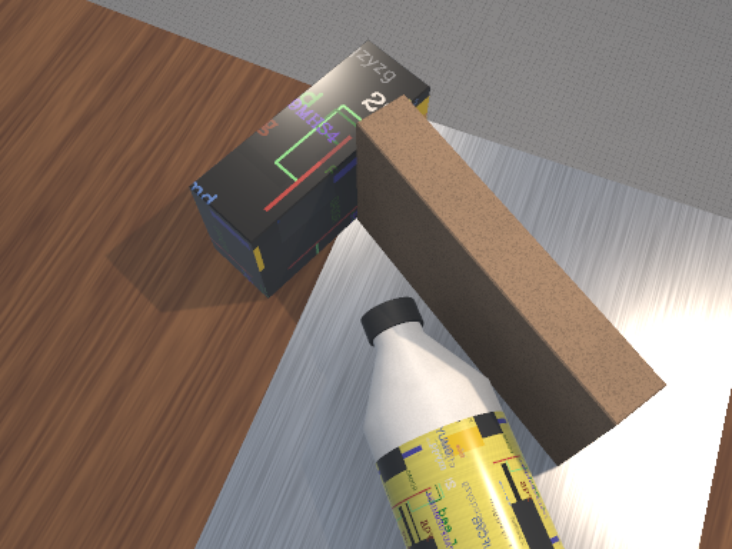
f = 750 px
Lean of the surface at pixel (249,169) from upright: 90°
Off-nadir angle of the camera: 24°
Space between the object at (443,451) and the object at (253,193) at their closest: 0.055 metres
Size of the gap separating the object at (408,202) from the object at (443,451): 0.011 metres
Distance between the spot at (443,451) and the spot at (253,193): 0.153 metres
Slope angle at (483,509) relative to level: 1°
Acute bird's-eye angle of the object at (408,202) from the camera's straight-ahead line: 36°
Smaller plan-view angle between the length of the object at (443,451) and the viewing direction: 21°
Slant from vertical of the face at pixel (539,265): 90°
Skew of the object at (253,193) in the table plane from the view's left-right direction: 46°
